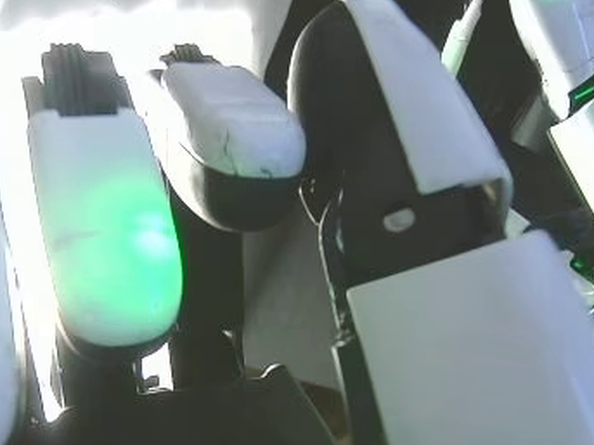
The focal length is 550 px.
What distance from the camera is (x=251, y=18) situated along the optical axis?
2.233 ft

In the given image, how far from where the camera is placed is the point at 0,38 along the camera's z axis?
428 millimetres

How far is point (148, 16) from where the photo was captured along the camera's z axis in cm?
54.6

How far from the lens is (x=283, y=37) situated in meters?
0.753

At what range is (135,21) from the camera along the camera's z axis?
0.538 meters

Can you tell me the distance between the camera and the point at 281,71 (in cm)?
79.1
